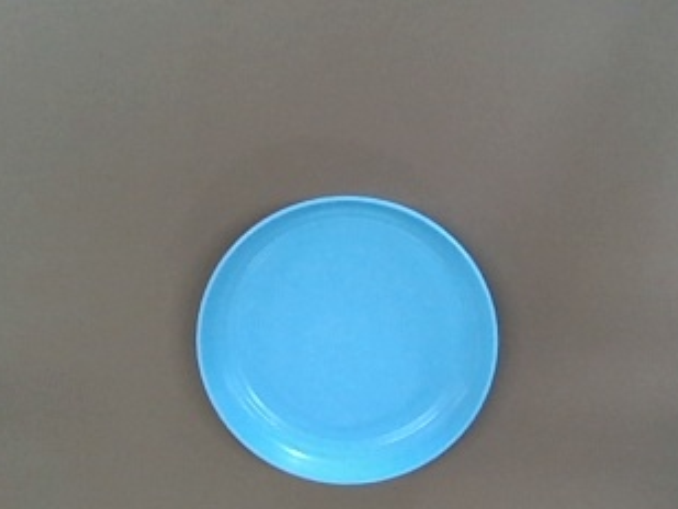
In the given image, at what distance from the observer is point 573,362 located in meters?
0.580

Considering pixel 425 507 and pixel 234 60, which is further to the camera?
pixel 425 507

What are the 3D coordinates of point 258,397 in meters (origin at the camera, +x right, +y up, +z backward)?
(-0.055, -0.099, -0.589)

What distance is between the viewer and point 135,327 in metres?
0.589

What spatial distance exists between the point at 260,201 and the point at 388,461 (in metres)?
0.199

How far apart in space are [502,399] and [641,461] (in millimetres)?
110

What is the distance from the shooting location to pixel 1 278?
58.6 cm

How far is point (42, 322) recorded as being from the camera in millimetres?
591

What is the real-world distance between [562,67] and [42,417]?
1.403ft

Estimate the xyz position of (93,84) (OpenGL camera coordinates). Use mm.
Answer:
(-158, 109, -558)

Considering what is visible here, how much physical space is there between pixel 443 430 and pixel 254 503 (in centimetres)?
14.8

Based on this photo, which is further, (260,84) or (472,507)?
(472,507)

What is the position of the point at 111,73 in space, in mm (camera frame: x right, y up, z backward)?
(-146, 116, -556)

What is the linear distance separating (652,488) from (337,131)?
336 mm

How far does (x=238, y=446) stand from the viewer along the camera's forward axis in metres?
0.603

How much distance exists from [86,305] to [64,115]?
0.128 m

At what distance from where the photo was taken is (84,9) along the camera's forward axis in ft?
1.802

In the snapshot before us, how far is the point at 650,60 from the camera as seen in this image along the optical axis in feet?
1.772

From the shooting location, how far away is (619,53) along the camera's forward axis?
540 mm

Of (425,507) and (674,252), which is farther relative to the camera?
(425,507)

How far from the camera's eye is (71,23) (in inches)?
21.70
